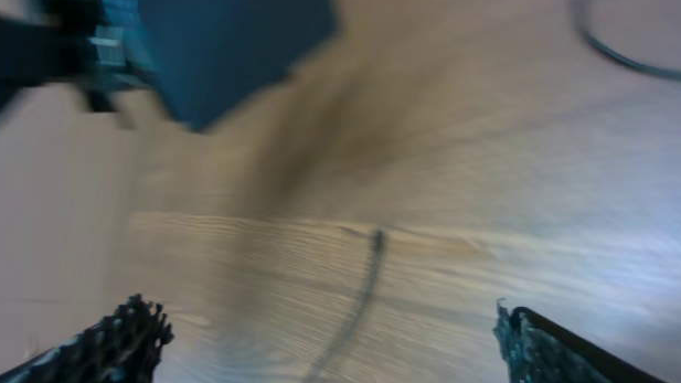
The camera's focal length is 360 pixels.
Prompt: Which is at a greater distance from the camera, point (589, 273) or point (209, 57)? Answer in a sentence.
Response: Ranking point (589, 273) and point (209, 57) by depth, the farther comes out as point (589, 273).

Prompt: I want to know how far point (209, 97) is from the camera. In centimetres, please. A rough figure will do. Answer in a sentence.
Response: From the look of it, point (209, 97) is 20 centimetres from the camera.

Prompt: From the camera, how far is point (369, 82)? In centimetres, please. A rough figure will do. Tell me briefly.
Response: Point (369, 82) appears at a camera distance of 46 centimetres.

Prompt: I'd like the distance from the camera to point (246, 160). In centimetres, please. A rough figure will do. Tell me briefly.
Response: Along the camera's viewing axis, point (246, 160) is 59 centimetres out.

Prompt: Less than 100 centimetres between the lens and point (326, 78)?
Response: yes

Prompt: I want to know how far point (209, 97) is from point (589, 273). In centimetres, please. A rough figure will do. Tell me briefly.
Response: The Euclidean distance from point (209, 97) to point (589, 273) measures 28 centimetres.

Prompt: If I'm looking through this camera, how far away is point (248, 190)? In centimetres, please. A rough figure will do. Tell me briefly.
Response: Point (248, 190) lies at roughly 57 centimetres from the camera.

